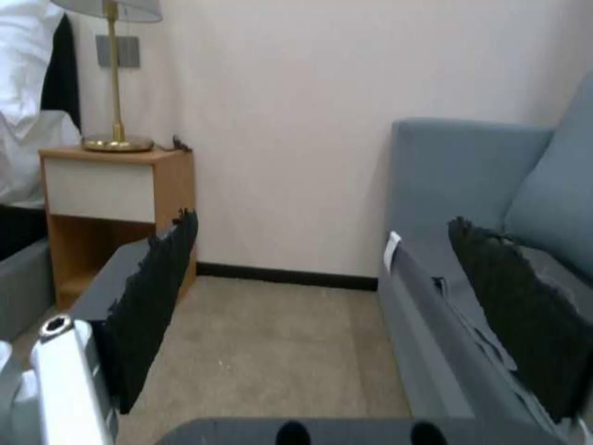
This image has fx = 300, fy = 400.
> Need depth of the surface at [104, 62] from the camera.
49.1 in
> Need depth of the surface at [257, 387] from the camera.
33.3 in
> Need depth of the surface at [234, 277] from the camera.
54.5 in
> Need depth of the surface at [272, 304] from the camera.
47.8 in
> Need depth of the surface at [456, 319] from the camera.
21.8 in
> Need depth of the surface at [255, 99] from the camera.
49.1 in
